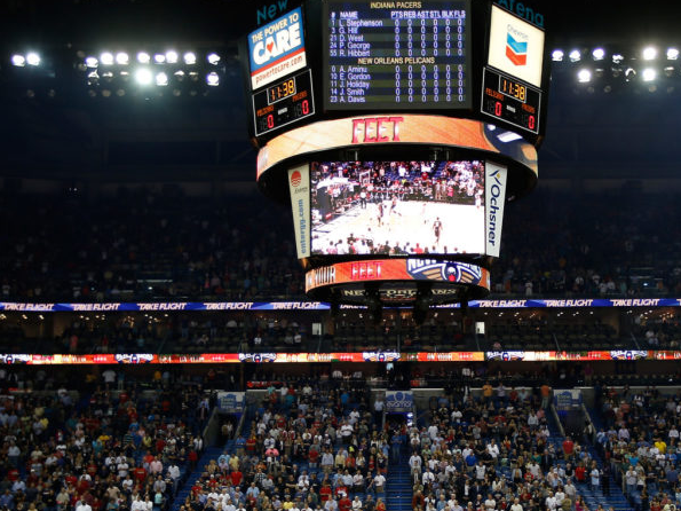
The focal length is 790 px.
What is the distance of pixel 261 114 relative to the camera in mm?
15179

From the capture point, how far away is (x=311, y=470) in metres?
30.2

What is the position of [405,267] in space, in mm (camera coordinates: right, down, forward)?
(1219, 232, 14608)

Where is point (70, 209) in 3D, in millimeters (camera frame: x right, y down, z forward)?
(-14576, -2427, 44626)

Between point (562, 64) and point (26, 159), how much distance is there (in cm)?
3095

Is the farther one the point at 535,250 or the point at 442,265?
the point at 535,250

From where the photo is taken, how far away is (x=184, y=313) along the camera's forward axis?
42847 millimetres

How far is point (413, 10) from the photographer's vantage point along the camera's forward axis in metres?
14.3

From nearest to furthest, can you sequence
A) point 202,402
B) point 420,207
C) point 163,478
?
point 420,207 → point 163,478 → point 202,402

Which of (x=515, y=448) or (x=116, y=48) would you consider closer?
(x=116, y=48)

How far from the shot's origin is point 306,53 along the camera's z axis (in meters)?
14.3

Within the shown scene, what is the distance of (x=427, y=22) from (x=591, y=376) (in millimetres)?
27197

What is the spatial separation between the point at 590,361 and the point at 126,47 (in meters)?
26.4

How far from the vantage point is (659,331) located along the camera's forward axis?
3777cm

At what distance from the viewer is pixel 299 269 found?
132ft

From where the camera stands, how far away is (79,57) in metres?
25.8

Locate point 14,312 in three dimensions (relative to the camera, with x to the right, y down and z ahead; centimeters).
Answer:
(-1658, 298, 4179)

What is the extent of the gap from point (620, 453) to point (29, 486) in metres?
22.5

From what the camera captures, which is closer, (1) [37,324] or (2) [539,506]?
(2) [539,506]

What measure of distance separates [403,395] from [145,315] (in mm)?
15139

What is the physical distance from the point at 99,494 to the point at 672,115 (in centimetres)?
3610

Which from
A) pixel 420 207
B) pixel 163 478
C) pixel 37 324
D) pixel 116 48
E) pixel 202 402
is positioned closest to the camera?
pixel 420 207

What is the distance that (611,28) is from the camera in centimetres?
2328
